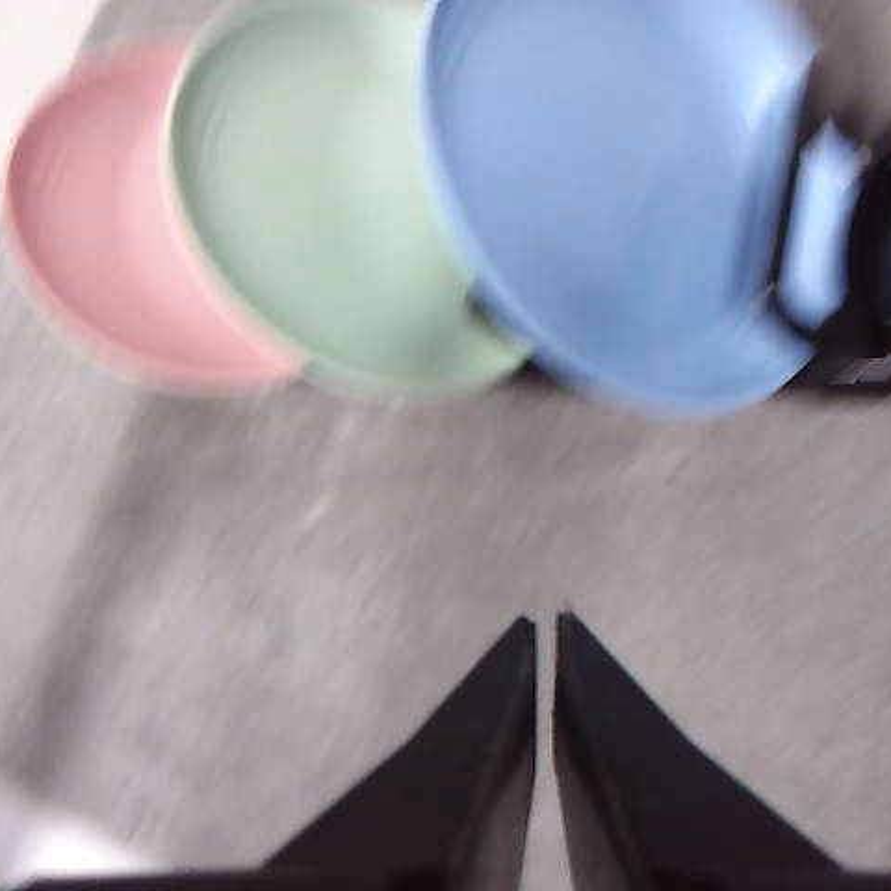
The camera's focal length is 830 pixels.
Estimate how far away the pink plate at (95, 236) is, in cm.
43.7
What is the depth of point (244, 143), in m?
0.368
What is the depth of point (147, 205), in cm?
47.4
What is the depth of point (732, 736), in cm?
32.5
